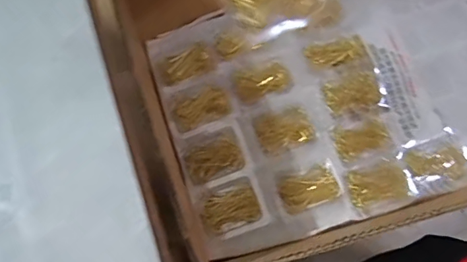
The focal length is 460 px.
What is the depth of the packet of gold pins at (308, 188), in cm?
58.0
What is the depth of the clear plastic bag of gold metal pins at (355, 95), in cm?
63.6
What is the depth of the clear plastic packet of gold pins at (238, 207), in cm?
58.4
